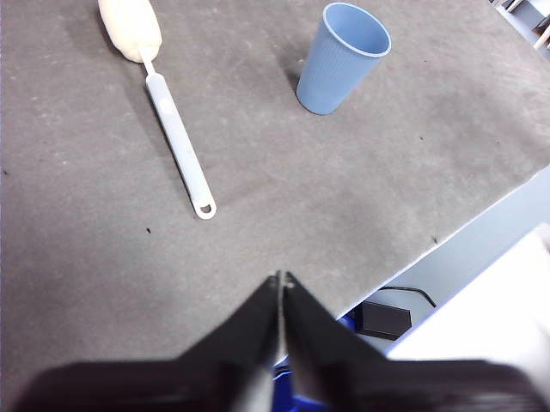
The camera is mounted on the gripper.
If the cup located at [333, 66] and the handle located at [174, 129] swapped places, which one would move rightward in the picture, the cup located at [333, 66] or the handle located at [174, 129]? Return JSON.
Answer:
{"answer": "the handle"}
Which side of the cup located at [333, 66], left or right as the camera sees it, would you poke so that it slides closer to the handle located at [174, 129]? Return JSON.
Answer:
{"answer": "right"}
